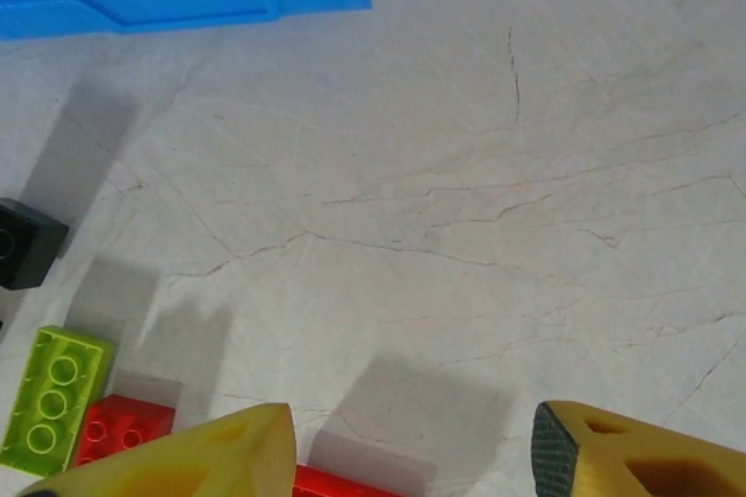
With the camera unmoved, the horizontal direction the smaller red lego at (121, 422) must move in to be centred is right.
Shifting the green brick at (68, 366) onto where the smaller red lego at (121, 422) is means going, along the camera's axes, 3.1 centimeters right, 2.1 centimeters down and 1.2 centimeters back.
